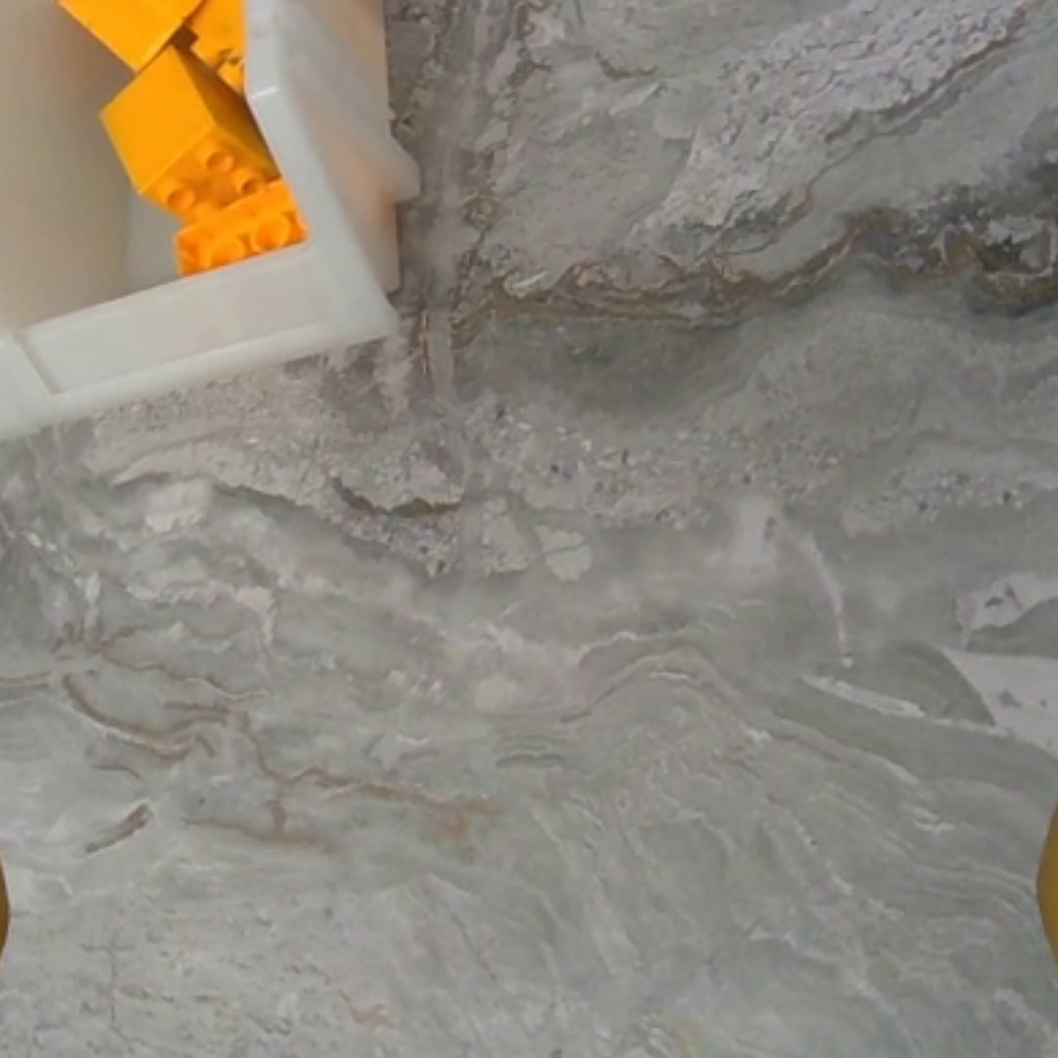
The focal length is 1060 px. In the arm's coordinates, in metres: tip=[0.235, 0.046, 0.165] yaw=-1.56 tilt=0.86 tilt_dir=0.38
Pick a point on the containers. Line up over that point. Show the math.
Containers: at (318, 71)
Going straight down, the gripper lands at: (801, 834)
Gap right in the picture ≈ -0.082 m
Gap up in the picture ≈ 0.171 m
Picture right, in the arm's axes = (cos(yaw), sin(yaw)) = (cos(-1.56), sin(-1.56)) = (0.011, -1.000)
Picture up, in the arm's axes = (-sin(yaw), cos(yaw)) = (1.000, 0.011)
Move = gap right × picture right + gap up × picture up = -0.082 × (0.011, -1.000) + 0.171 × (1.000, 0.011) = (0.170, 0.084) m
Goal = tip + move = (0.235, 0.046) + (0.170, 0.084) = (0.405, 0.130) m
Length of the move = √(0.170² + 0.084²) = 0.190 m
Lined up already (within 0.02 m)? 0.190 ≥ 0.02, so no
